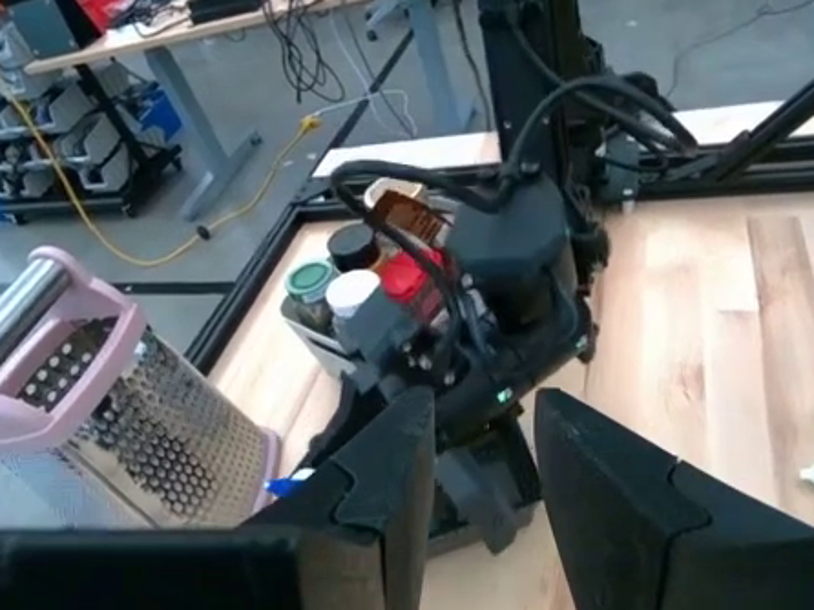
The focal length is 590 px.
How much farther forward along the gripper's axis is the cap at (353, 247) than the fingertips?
413mm
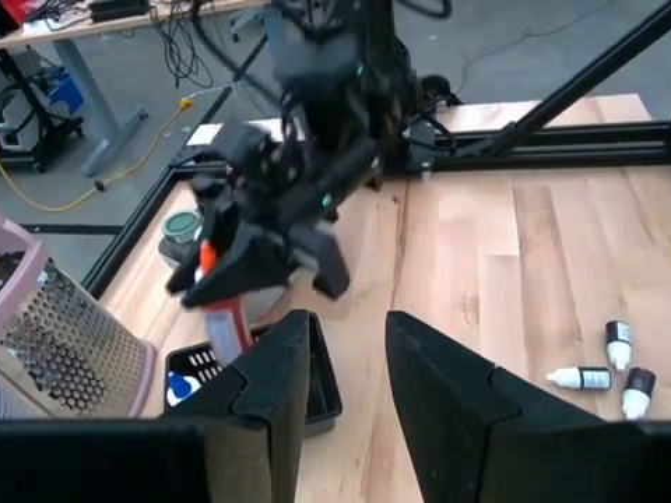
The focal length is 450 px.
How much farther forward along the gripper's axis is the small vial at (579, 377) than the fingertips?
235mm
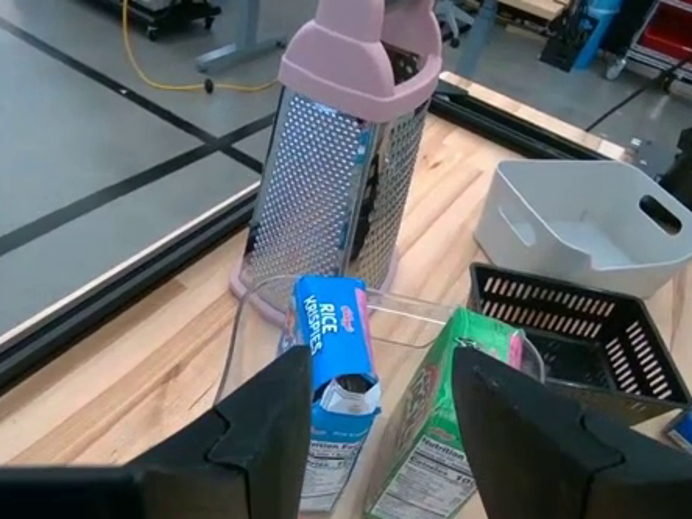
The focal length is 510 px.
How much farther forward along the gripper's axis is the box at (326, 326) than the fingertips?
113mm
